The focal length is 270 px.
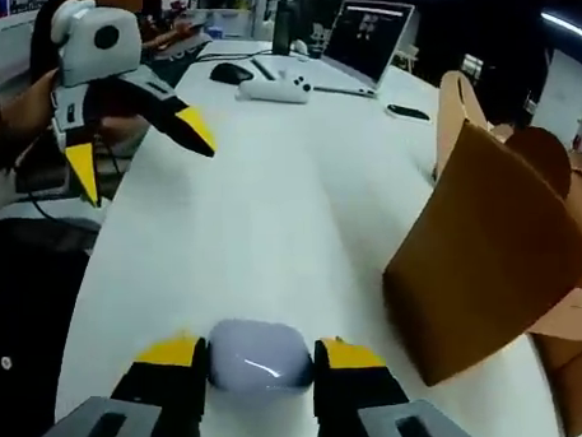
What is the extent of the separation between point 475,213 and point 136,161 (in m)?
0.296

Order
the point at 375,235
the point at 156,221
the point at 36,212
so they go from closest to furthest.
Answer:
the point at 156,221, the point at 375,235, the point at 36,212

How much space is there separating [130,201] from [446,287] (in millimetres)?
244

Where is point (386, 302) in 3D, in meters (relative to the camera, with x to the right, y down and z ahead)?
(0.069, 0.059, 0.176)

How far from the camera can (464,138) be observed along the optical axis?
0.359 ft

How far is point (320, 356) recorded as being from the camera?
10.1cm

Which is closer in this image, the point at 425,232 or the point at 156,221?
the point at 425,232

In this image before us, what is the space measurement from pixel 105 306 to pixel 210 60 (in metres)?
0.749

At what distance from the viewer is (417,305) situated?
0.152 meters

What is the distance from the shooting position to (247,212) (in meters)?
0.220

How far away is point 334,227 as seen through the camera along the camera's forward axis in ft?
0.735

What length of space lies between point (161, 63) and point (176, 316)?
4.397ft

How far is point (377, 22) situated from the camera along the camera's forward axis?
0.535 metres

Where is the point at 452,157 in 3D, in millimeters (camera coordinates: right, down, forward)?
(86, -31, 121)

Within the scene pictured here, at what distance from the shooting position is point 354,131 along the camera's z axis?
0.389m

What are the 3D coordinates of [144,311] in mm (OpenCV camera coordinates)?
(-87, 58, 139)

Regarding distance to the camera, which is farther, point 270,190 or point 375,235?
point 270,190

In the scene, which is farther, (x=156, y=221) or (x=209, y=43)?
(x=209, y=43)

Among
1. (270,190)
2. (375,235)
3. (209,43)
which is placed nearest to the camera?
(375,235)

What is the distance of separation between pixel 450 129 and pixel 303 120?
0.891 ft

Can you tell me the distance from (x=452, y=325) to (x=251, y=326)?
4.22 inches

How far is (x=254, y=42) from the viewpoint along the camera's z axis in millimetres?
1154

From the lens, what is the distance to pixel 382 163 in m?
0.327
